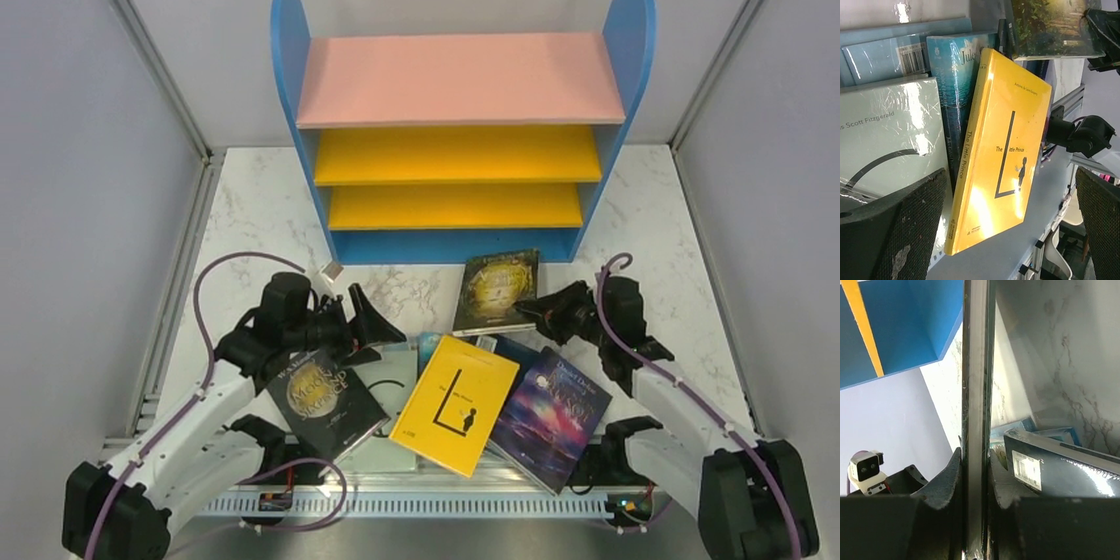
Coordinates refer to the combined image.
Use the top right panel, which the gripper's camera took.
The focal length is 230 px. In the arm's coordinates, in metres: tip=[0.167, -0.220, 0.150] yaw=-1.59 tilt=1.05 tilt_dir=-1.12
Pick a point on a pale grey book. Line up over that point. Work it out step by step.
Pale grey book: at (875, 140)
Where the gripper would land: (908, 132)
Gap right in the picture ≈ -0.026 m
Gap up in the picture ≈ 0.003 m
Picture right, in the arm's axes = (cos(yaw), sin(yaw)) = (cos(-1.59), sin(-1.59)) = (-0.019, -1.000)
Picture up, in the arm's axes = (-sin(yaw), cos(yaw)) = (1.000, -0.019)
Move = gap right · picture right + gap up · picture up = -0.026 · (-0.019, -1.000) + 0.003 · (1.000, -0.019) = (0.003, 0.026) m
Goal = tip + move = (0.167, -0.220) + (0.003, 0.026) = (0.170, -0.194) m
Distance to move = √(0.003² + 0.026²) = 0.026 m
Lined up before the move (within 0.02 m)? 0.026 ≥ 0.02, so no
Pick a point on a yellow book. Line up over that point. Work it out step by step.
Yellow book: at (997, 151)
Where the gripper would land: (908, 132)
Gap right in the picture ≈ 0.080 m
Gap up in the picture ≈ -0.046 m
Picture right, in the arm's axes = (cos(yaw), sin(yaw)) = (cos(-1.59), sin(-1.59)) = (-0.019, -1.000)
Picture up, in the arm's axes = (-sin(yaw), cos(yaw)) = (1.000, -0.019)
Move = gap right · picture right + gap up · picture up = 0.080 · (-0.019, -1.000) + (-0.046) · (1.000, -0.019) = (-0.048, -0.079) m
Goal = tip + move = (0.167, -0.220) + (-0.048, -0.079) = (0.119, -0.299) m
Distance to move = √((-0.048)² + (-0.079)²) = 0.092 m
Lined up before the move (within 0.02 m)? 0.092 ≥ 0.02, so no
